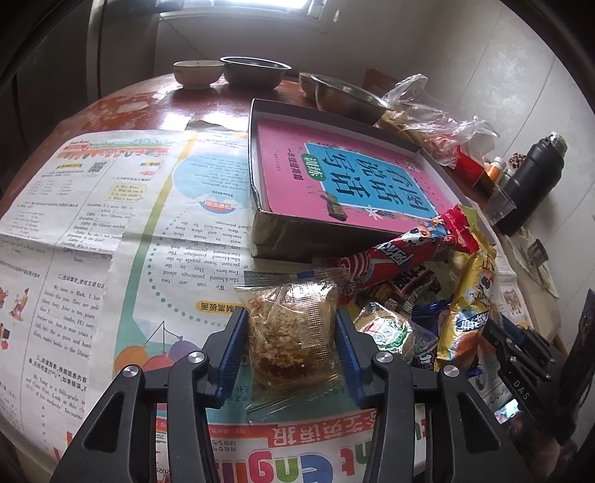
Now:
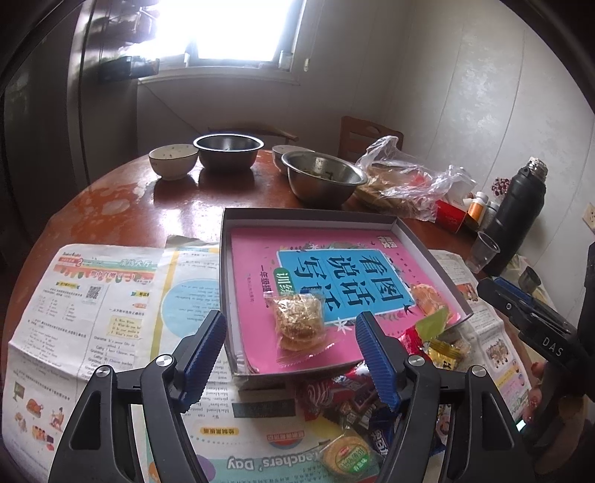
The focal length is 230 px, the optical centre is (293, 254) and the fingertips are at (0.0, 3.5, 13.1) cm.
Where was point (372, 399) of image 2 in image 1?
[414, 284]
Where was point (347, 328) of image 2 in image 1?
[379, 216]
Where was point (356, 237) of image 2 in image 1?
[382, 153]
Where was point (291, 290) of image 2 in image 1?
[319, 172]
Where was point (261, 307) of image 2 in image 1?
[288, 176]
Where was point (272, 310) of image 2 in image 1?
[299, 181]
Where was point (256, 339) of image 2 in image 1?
[282, 197]
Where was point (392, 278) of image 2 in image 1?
[417, 192]
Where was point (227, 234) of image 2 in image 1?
[253, 121]
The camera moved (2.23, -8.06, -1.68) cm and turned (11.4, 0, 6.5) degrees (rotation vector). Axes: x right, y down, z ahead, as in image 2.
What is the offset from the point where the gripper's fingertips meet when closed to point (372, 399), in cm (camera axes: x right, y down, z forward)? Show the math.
Same point in image 1: (414, 284)
Lens distortion: too large to triangulate
Depth ≈ 15.5 cm
Right of the camera ≈ 6.6 cm
Down from the camera ≈ 12.0 cm
Offset = (right, down, depth) - fingertips = (6.6, 12.0, 15.5) - (0.0, 3.5, 13.1) = (6.6, 8.5, 2.4) cm
Between the fingers? no
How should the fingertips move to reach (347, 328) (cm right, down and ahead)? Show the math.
Same point in image 1: (379, 216)
Lens distortion: too large to triangulate
Depth ≈ 22.7 cm
Right of the camera ≈ 5.7 cm
Down from the camera ≈ 7.7 cm
Offset = (right, down, depth) - fingertips = (5.7, 7.7, 22.7) - (0.0, 3.5, 13.1) = (5.7, 4.2, 9.6) cm
Between the fingers? no
